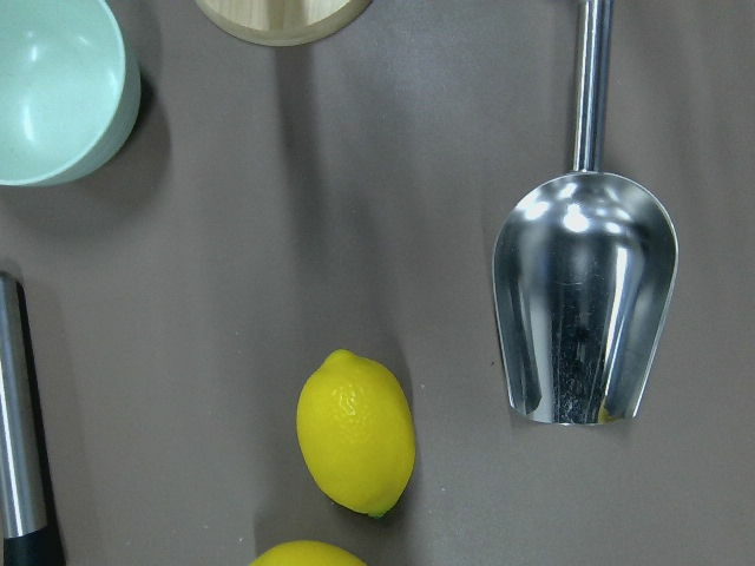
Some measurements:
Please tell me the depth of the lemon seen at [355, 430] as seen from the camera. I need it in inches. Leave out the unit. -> 11.2
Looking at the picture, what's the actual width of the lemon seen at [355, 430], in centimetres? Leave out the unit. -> 7.0
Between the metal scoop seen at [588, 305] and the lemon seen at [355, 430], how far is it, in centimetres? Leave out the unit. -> 14.6
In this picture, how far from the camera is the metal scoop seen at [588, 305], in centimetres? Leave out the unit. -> 30.6
